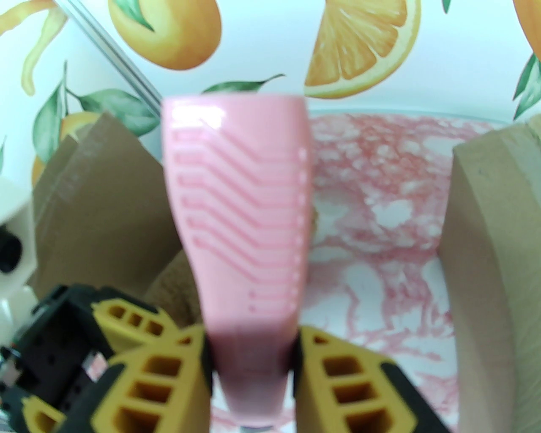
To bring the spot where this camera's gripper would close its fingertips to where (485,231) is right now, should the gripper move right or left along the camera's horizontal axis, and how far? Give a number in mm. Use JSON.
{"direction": "right", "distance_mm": 118}

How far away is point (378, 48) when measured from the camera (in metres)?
0.322

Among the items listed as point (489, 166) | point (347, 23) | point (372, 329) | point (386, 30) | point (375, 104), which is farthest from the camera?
point (375, 104)

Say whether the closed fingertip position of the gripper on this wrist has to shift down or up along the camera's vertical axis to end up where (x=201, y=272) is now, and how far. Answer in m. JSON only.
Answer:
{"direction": "up", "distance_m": 0.031}

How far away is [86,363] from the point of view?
132mm

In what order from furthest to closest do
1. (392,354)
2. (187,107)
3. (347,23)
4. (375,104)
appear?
(375,104)
(347,23)
(392,354)
(187,107)

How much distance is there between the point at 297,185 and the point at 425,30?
0.364 metres

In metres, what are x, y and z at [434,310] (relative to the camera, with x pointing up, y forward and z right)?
(-0.108, 0.221, 0.182)

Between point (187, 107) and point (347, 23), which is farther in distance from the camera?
point (347, 23)

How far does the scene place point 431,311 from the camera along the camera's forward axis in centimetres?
22.2

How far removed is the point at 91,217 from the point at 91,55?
0.465 m

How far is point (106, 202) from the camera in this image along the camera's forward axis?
0.951 ft

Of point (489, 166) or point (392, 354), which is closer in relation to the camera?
point (489, 166)

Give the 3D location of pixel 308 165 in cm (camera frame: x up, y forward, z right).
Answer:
(0.8, 6.1, 1.2)

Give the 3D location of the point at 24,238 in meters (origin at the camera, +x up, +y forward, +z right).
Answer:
(-0.015, 0.087, -0.097)

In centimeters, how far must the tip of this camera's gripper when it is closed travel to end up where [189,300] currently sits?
15.5

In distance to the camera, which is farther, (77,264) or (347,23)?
(347,23)

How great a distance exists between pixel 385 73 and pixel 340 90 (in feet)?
0.295

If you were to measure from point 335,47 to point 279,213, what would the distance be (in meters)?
0.391

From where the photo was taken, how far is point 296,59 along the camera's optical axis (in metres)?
0.408

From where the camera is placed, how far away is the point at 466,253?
0.479ft

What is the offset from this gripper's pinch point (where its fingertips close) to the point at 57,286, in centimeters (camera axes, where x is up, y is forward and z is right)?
(-0.4, 4.9, -12.7)

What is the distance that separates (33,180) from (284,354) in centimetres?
60.2

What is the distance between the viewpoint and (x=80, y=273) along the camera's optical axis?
25.9 centimetres

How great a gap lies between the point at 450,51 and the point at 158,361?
42.9 centimetres

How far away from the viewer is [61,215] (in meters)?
0.240

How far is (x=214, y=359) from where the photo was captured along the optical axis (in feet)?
0.270
